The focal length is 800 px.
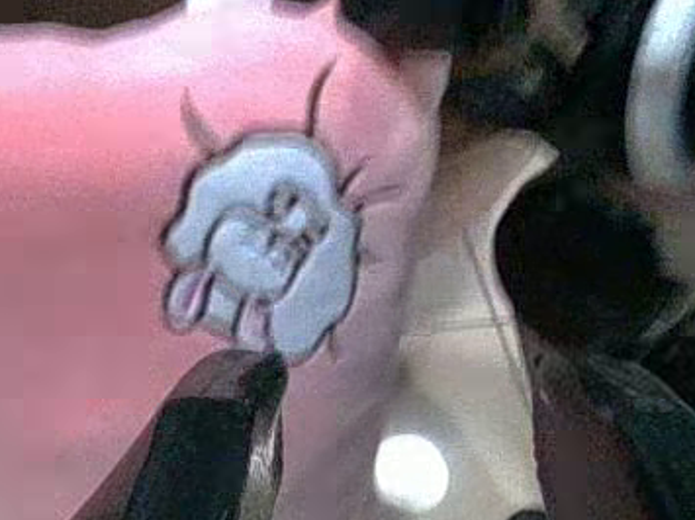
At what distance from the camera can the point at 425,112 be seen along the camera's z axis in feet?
0.868

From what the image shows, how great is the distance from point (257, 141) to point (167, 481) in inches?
7.47

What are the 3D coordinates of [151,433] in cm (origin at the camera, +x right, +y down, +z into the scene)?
(-1.8, 1.6, 7.4)

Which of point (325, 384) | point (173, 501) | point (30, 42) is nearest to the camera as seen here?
point (173, 501)

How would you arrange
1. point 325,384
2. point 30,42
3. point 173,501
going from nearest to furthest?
point 173,501 < point 30,42 < point 325,384

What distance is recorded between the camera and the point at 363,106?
25.5 centimetres

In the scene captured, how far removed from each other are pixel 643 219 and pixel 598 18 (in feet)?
0.292

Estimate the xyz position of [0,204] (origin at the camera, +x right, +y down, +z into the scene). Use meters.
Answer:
(-0.102, -0.016, 0.236)

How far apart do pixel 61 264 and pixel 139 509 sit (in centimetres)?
19.8

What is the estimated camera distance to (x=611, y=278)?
319 millimetres

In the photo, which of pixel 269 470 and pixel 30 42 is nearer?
pixel 269 470

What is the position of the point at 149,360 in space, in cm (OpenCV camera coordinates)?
(-6.8, 3.5, 27.3)

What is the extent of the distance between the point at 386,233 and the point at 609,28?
0.326ft

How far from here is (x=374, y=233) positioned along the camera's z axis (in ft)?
0.920

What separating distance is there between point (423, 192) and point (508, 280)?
102 mm

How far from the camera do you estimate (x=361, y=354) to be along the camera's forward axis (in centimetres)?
31.4

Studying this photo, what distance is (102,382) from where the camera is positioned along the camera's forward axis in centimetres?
27.4

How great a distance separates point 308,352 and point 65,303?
0.292 ft

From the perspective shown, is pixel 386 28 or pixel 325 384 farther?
pixel 325 384

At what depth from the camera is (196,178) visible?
246 millimetres

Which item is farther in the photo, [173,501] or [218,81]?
[218,81]

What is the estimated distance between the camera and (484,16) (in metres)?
0.242

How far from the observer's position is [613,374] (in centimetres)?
8.7
